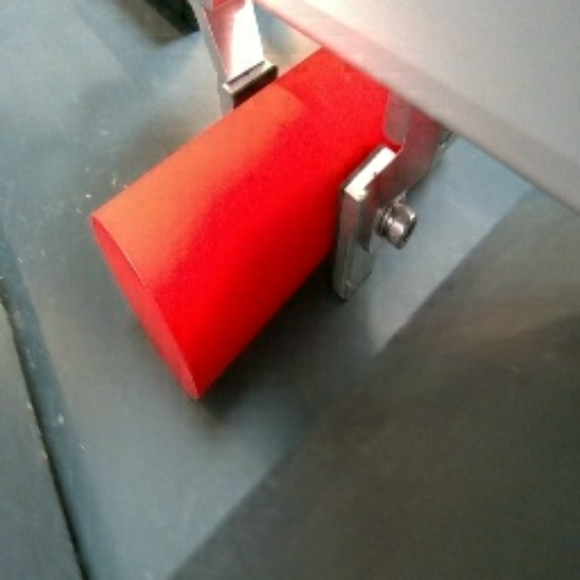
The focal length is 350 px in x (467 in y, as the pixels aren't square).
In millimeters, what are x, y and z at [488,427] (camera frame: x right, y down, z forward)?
(39, 20, 67)

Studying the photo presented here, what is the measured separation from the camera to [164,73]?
213mm

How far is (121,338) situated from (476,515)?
11.8 cm

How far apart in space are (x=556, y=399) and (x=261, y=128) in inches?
3.85

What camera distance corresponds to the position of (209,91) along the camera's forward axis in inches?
8.00

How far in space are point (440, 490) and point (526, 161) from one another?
45 millimetres

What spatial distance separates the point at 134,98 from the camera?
201mm

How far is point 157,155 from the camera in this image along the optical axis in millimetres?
178

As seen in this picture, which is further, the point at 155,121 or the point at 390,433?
the point at 155,121

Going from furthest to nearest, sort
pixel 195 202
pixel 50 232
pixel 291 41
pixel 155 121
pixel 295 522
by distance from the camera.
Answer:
pixel 291 41, pixel 155 121, pixel 50 232, pixel 195 202, pixel 295 522

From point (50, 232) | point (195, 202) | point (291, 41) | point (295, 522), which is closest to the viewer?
point (295, 522)

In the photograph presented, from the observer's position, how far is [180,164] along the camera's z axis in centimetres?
11.4

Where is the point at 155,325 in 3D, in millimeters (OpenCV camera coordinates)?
(-40, 8, 111)

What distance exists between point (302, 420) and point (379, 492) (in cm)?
4.6

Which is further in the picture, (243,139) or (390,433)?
(243,139)

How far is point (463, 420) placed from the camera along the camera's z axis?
7.2 cm

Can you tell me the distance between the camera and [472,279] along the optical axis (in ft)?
0.385

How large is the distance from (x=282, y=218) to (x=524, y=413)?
74mm

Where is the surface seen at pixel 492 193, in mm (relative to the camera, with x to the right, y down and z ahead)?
(96, -33, 160)

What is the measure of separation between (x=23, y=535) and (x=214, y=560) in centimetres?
4.8

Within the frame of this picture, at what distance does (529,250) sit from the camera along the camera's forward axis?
110mm

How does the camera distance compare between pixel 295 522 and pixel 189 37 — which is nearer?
pixel 295 522

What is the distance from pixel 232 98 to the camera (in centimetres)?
14.7
